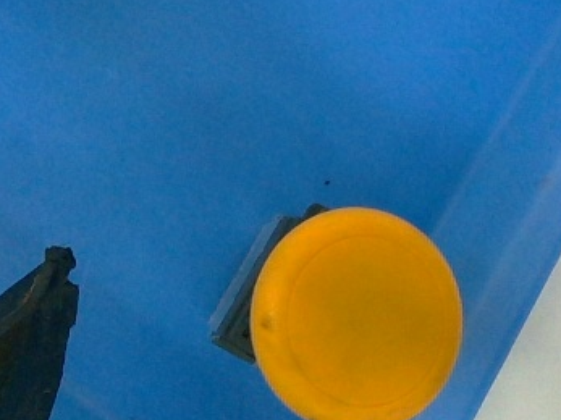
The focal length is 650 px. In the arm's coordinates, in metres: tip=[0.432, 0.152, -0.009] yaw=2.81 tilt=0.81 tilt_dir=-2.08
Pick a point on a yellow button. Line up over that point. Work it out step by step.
Yellow button: at (351, 320)
Where the gripper would land: (327, 287)
Gap right in the picture ≈ 0.004 m
Gap up in the picture ≈ -0.006 m
Picture right, in the arm's axes = (cos(yaw), sin(yaw)) = (cos(2.81), sin(2.81)) = (-0.946, 0.326)
Picture up, in the arm's axes = (-sin(yaw), cos(yaw)) = (-0.326, -0.946)
Move = gap right · picture right + gap up · picture up = 0.004 · (-0.946, 0.326) + (-0.006) · (-0.326, -0.946) = (-0.002, 0.007) m
Target = tip + move = (0.432, 0.152) + (-0.002, 0.007) = (0.430, 0.159) m
Distance to move = √((-0.002)² + 0.007²) = 0.007 m
Lined up before moving (within 0.02 m)? 0.007 < 0.02, so yes
